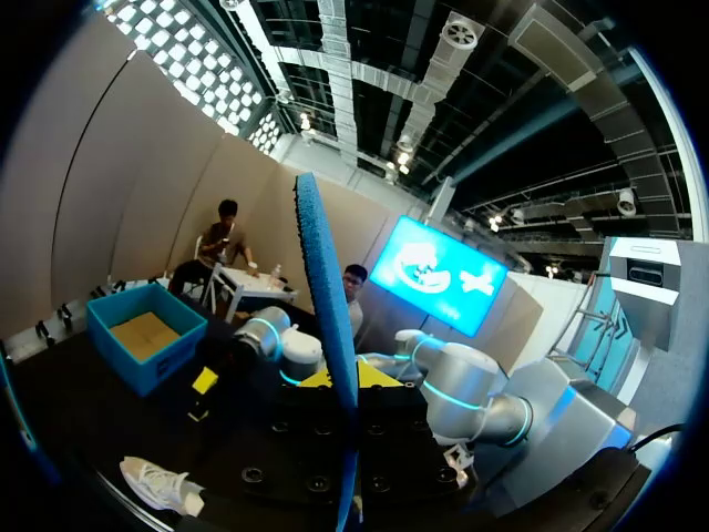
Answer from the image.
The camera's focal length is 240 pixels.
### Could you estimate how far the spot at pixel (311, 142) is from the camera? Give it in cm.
698.9 cm

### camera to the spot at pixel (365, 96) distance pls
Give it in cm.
449.8 cm

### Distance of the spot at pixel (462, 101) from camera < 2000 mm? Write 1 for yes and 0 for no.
0

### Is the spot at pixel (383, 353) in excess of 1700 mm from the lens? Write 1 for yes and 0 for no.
1

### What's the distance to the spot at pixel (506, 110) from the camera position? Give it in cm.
295.3 cm

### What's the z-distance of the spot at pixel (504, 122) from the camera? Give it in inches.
126.4 in

